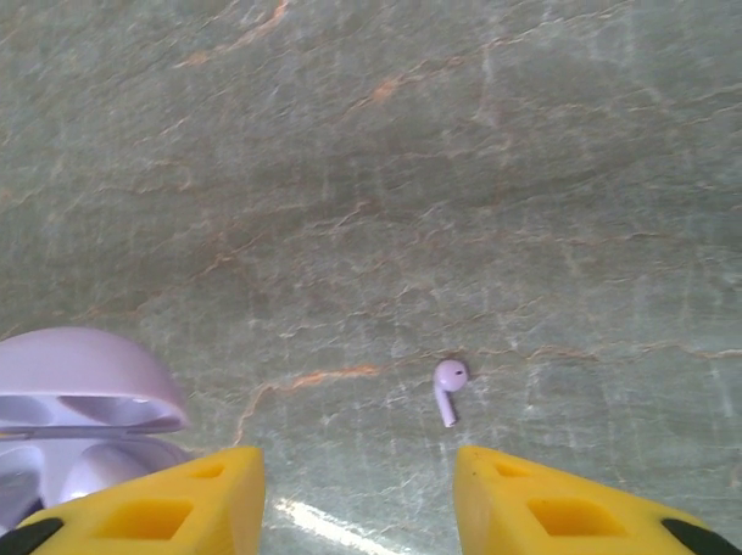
Prompt: In standard image pixel coordinates, would the check x(the earbud located at 451,376) < x(the lid) pass?
Response: no

Prompt: If the image were flipped so that left becomes right, which side of the lid would the earbud located at 451,376 be on, left or right?
Response: left

Prompt: Flicking between left and right images of a stereo camera here, which would appear to jump more: the lid or the earbud located at 451,376?
Response: the lid

Prompt: To tow the case located at 72,432 further from the centre of the photo, which side of it should the rope be tied to, left or right?
Response: left

Prompt: If an ultrasonic sensor beside the lens pinged both, which echo would return first: the earbud located at 451,376 or the lid?
Response: the lid

